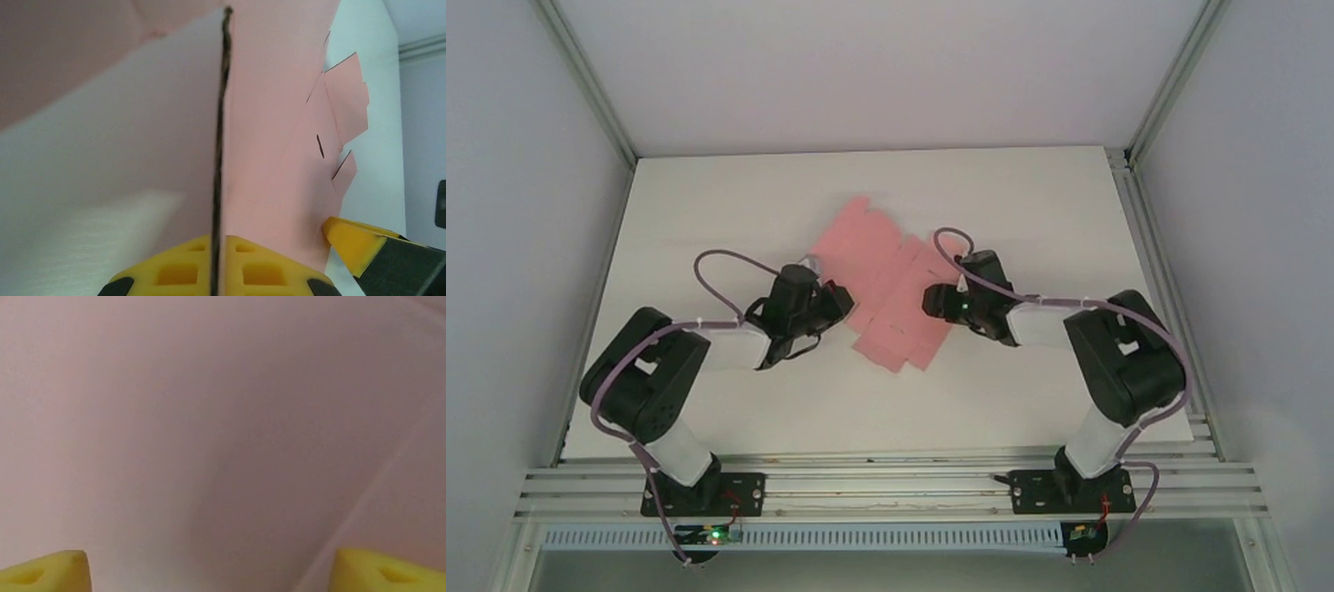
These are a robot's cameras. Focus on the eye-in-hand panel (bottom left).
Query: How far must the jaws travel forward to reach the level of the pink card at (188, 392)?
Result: 1.4 inches
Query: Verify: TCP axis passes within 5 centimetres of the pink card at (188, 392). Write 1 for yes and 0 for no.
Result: 1
